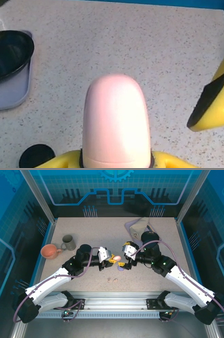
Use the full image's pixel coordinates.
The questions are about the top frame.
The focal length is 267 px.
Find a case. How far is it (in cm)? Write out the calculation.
Position in the image: (115, 143)
Edge pixels: (83, 149), (151, 149)
Apparent span = 151 - 83 = 68 px
Actual span ≈ 2.0 cm
Depth = focal length * actual span / apparent span = 267 * 2.0 / 68 = 7.9 cm
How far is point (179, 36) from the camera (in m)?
0.556
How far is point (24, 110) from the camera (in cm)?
43.9
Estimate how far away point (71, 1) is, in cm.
69.6
